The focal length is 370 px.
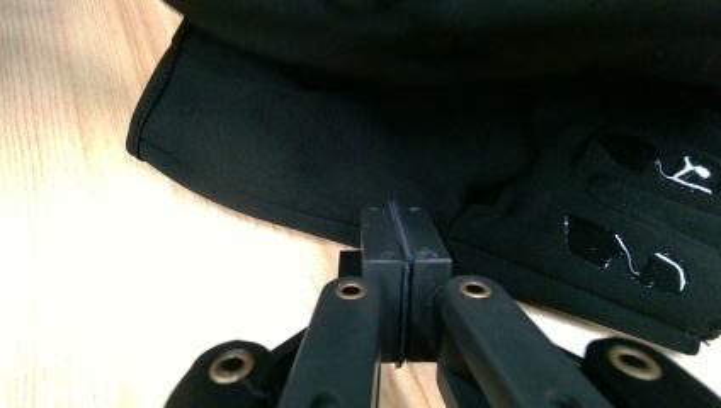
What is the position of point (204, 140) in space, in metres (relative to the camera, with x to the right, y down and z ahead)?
(-0.057, -0.023, 0.136)

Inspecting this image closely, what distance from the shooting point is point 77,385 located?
0.109 meters

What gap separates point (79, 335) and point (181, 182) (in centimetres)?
5.7

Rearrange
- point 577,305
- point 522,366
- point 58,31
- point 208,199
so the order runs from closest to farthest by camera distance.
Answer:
1. point 522,366
2. point 577,305
3. point 208,199
4. point 58,31

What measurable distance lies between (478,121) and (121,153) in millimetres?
137

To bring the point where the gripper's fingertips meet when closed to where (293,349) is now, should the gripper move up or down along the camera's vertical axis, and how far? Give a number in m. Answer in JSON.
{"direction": "down", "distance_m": 0.019}

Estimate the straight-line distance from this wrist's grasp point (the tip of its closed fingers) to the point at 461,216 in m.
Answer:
0.025

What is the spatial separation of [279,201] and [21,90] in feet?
0.439

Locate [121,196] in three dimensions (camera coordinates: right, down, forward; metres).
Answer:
(-0.088, -0.003, 0.135)

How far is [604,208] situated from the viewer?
11.7 centimetres

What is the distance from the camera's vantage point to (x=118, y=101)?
0.154 meters

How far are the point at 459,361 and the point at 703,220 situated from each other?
10.1 cm

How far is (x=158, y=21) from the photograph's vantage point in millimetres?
173

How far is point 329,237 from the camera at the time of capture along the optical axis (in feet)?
0.362

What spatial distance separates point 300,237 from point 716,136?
0.505 feet

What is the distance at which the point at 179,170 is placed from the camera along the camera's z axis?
4.95 inches

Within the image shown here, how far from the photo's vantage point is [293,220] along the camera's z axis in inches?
4.47

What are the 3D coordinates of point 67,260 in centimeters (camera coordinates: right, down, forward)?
(-10.0, 2.0, 12.5)

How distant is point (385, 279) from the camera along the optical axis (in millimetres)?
76

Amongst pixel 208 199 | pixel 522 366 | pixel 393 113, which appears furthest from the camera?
pixel 393 113

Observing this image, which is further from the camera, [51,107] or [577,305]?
[51,107]

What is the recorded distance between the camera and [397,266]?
7.5 centimetres

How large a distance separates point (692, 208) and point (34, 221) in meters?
0.223

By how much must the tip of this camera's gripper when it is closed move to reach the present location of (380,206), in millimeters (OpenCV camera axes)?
(-3, -6, -8)

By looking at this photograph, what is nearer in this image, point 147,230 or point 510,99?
point 147,230

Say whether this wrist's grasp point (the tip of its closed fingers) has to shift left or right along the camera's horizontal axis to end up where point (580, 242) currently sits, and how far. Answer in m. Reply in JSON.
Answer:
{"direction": "right", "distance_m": 0.056}

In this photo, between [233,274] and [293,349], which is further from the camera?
[233,274]
